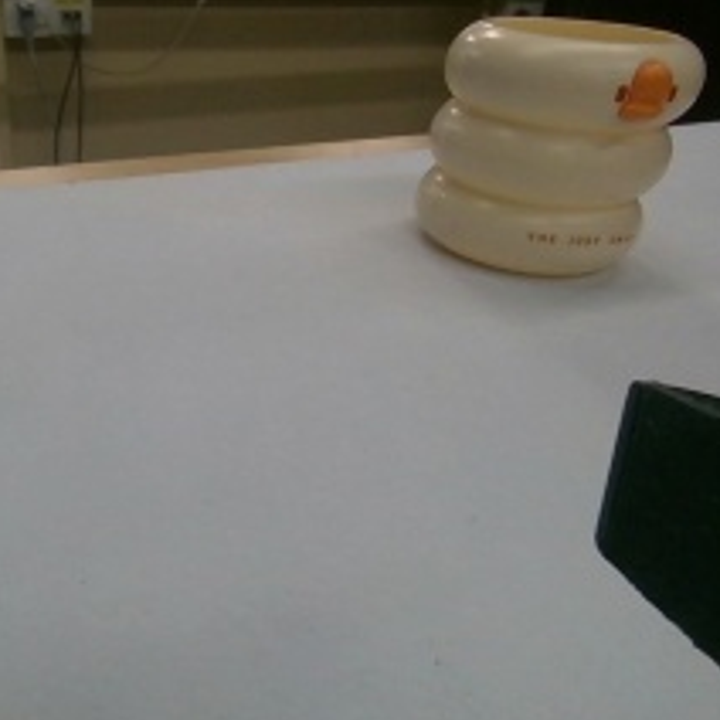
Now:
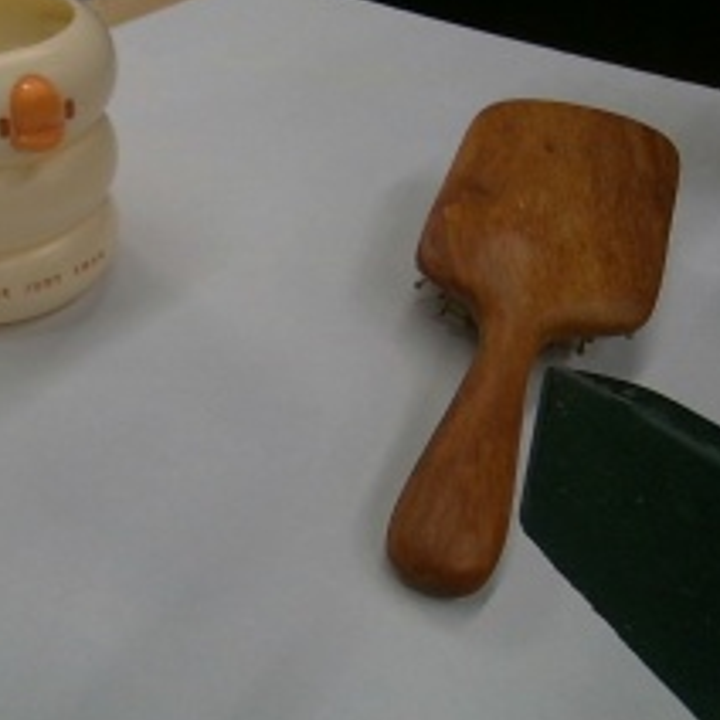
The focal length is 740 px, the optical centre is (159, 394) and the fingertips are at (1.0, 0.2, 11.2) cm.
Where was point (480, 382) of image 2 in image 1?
out of view
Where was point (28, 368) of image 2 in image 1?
[542, 306]
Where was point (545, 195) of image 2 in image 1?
out of view
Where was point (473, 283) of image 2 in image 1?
out of view
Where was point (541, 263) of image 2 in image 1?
out of view
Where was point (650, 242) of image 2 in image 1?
out of view
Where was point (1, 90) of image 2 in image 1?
[628, 66]
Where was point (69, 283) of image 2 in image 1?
[603, 249]
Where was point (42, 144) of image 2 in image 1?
[643, 113]
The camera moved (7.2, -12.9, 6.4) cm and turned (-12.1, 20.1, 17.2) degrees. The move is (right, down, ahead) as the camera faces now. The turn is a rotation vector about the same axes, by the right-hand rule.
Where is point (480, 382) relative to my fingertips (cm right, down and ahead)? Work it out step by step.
Match in image 1: out of view, so can't triangulate
Depth ≈ 23.6 cm
Right of the camera = (x - centre x) · depth / focal length = (480 - 159) · 23.6 / 740 = 10.2 cm
Down from the camera = (y - centre y) · depth / focal length = (382 - 394) · 23.6 / 740 = -0.4 cm
Offset = (right, down, depth) - fingertips = (10.2, -0.4, 23.6) - (1.0, 0.2, 11.2) = (9.2, -0.6, 12.4) cm
Between the fingers? no
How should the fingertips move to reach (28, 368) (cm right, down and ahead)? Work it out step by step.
Match in image 1: (542, 306)
Lens distortion: small
Without the rotation = (542, 306) rotated by (12.1, -20.1, -17.2) degrees = (206, 90)
Shift in y = 90 - 368 = -278 px
Pixels from centre = 90 - 394 = -304 px
Depth = (focal length · move down - pixels from centre · move ahead) / shift = (740 · (-12.9) - (-304) · 6.4) / (-278) = (-9546 - (-1945.6)) / (-278) = -7600.4 / (-278) = 27.3 cm
Right of the camera = (x - centre x) · depth / focal length = (28 - 159) · 27.3 / 740 = -4.8 cm
Down from the camera = (y - centre y) · depth / focal length = (368 - 394) · 27.3 / 740 = -1.0 cm
Offset = (right, down, depth) - fingertips = (-4.8, -1.0, 27.3) - (1.0, 0.2, 11.2) = (-5.8, -1.2, 16.1) cm
Between the fingers? no
